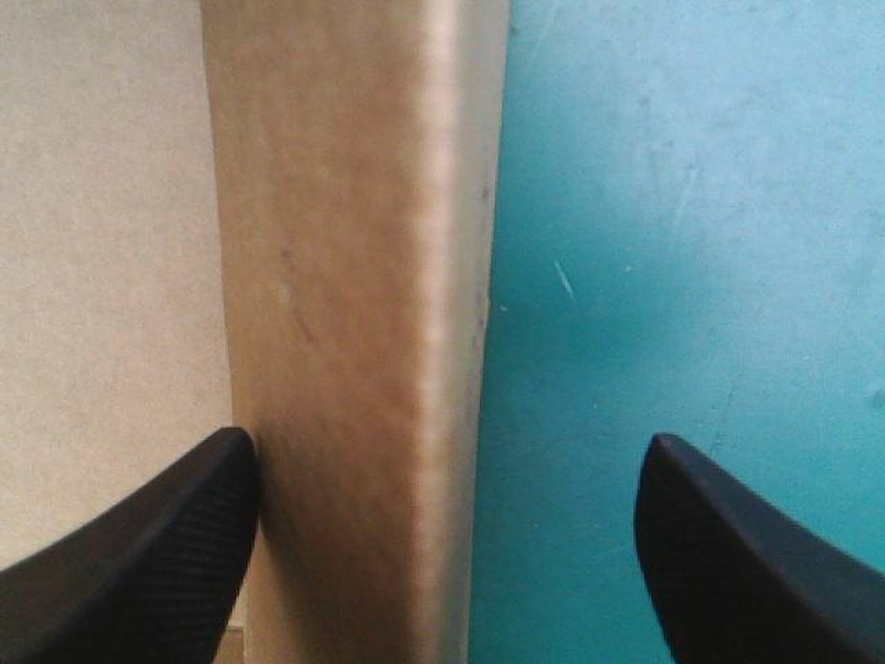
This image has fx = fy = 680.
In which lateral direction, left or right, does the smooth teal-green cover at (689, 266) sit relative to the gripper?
Right
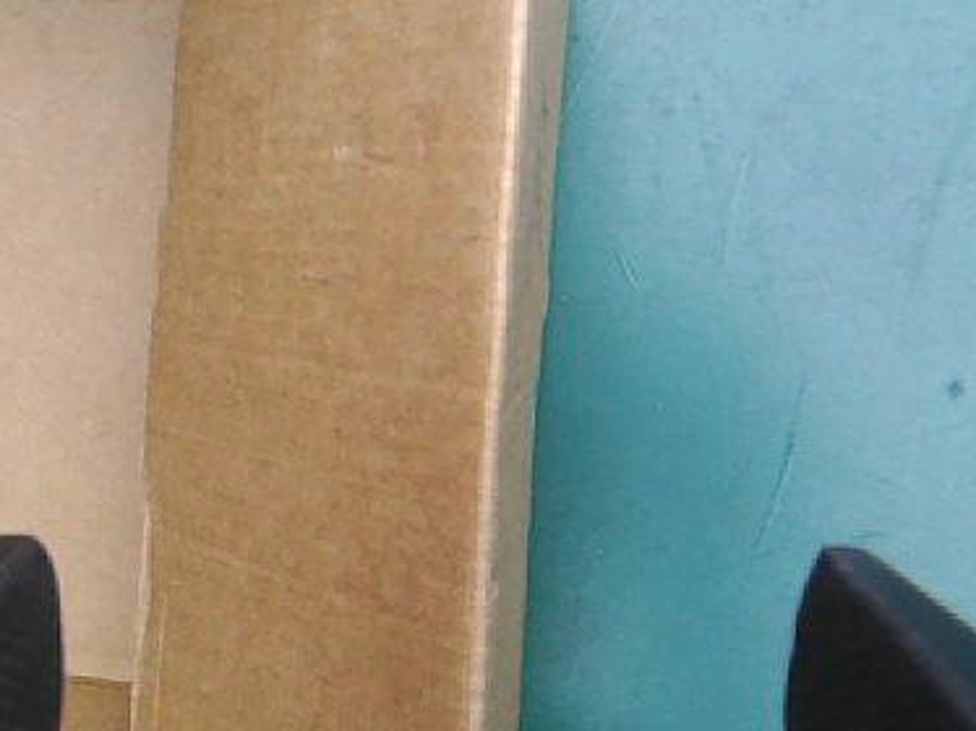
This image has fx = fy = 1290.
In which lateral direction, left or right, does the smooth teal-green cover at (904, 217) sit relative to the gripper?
Right
